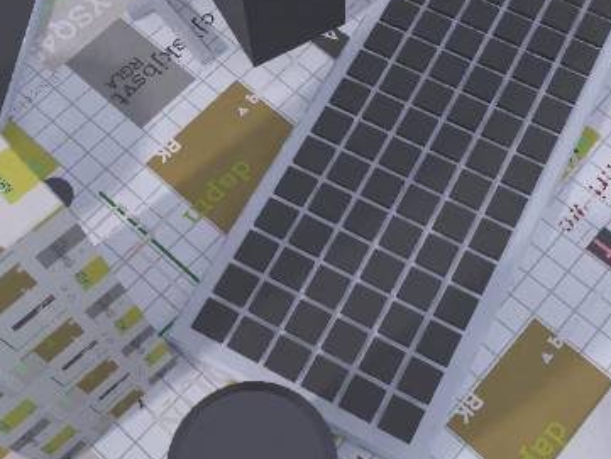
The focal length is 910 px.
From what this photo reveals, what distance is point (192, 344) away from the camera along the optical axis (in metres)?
0.418

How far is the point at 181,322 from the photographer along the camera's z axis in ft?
1.384

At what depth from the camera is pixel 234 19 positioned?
473 millimetres

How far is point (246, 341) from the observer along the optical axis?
16.31 inches

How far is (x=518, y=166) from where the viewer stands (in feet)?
1.446

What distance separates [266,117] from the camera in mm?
476

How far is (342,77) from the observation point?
467mm

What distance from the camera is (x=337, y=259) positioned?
0.427m
